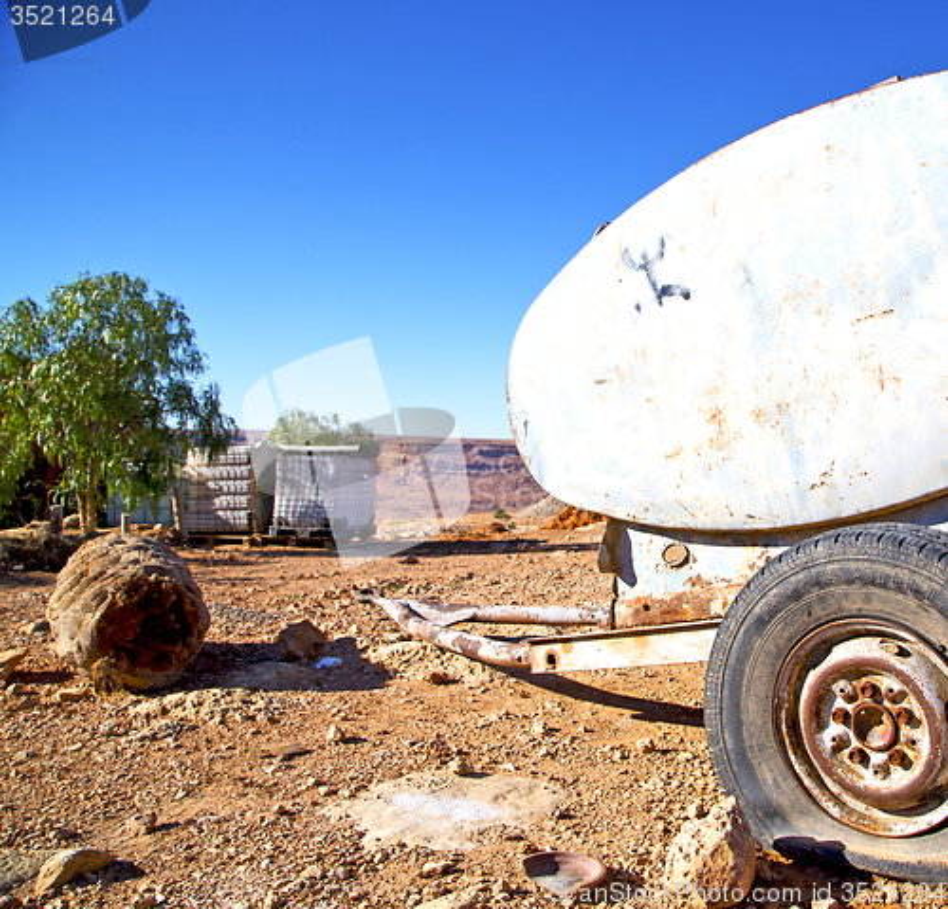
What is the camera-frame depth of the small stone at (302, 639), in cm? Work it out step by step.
Edges: (277, 639), (328, 639)
Actual span parallel to the image plane: about 33.5 cm
Span in pixels = 328 - 277 = 51 px
Focal length: about 740 px
Distance = focal length * actual span / span in pixels = 740 * 33.5 / 51 = 486.1 cm
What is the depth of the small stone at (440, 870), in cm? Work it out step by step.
Edges: (419, 872), (455, 868)
Actual span parallel to the image plane: about 10.8 cm
Span in pixels = sqrt((455 - 419)^2 + (872 - 868)^2) = 36 px
Distance = focal length * actual span / span in pixels = 740 * 10.8 / 36 = 222.0 cm
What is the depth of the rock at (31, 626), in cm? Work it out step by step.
Edges: (18, 630), (49, 624)
Actual span parallel to the image plane: about 23.9 cm
Span in pixels = sqrt((49 - 18)^2 + (630 - 624)^2) = 32 px
Distance = focal length * actual span / span in pixels = 740 * 23.9 / 32 = 552.7 cm
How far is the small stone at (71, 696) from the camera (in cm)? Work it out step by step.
Edges: (55, 696), (88, 694)
Actual span parallel to the image plane: about 18.1 cm
Span in pixels = sqrt((88 - 55)^2 + (696 - 694)^2) = 33 px
Distance = focal length * actual span / span in pixels = 740 * 18.1 / 33 = 405.9 cm
